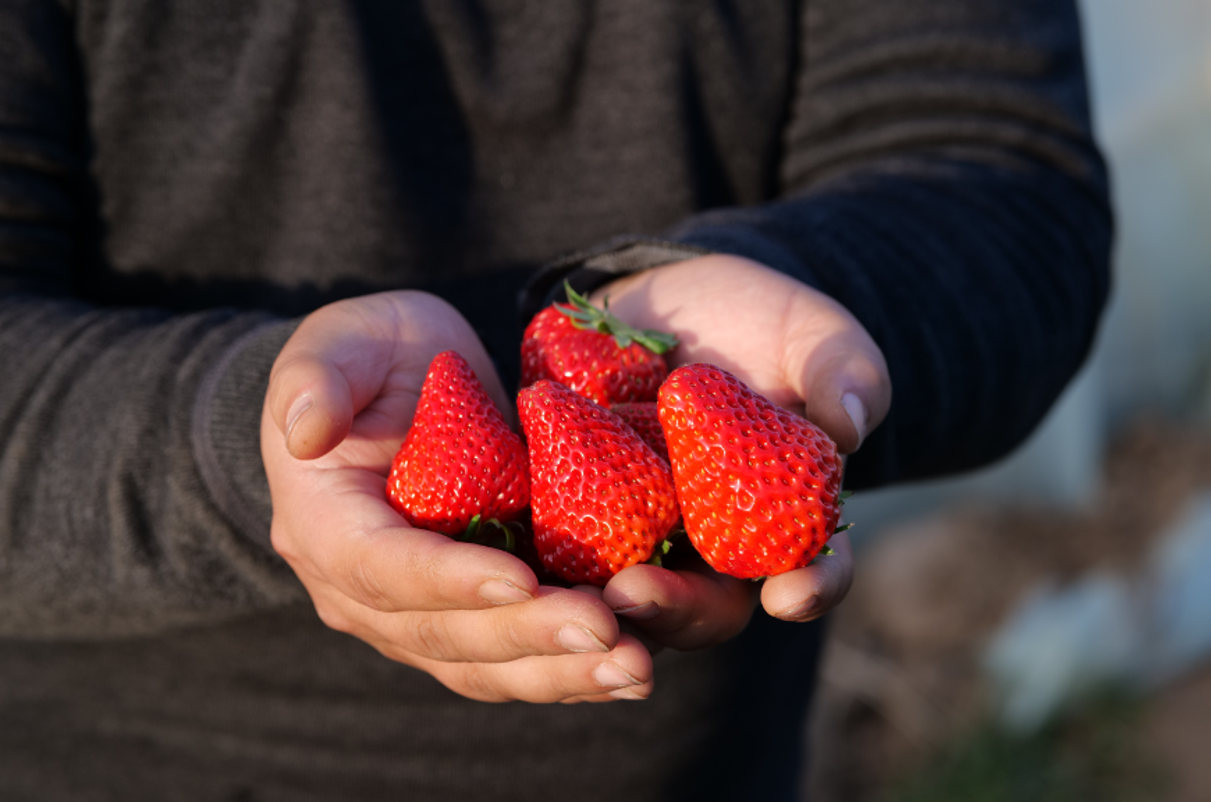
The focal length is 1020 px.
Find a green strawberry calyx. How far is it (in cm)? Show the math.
Pixel: (613, 323)
Endpoints: (556, 304), (671, 350)
Span in pixels = √((671 - 556)² + (350 - 304)²) = 124 px
Real span ≈ 4.0 cm
Distance = focal length · real span / span in pixels = 1020 · 4.0 / 124 = 32.9 cm
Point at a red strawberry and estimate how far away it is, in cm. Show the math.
Pixel: (746, 474)
Endpoints: (679, 368), (805, 563)
Span in pixels = √((805 - 679)² + (563 - 368)²) = 232 px
Real span ≈ 6.2 cm
Distance = focal length · real span / span in pixels = 1020 · 6.2 / 232 = 27.3 cm
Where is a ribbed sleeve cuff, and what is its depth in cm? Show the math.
Pixel: (238, 429)
Endpoints: (233, 527), (244, 334)
Span in pixels = √((244 - 233)² + (527 - 334)²) = 193 px
Real span ≈ 5.6 cm
Distance = focal length · real span / span in pixels = 1020 · 5.6 / 193 = 29.6 cm
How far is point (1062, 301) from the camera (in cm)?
39.3
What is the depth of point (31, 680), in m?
0.384
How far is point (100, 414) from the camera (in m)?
0.310
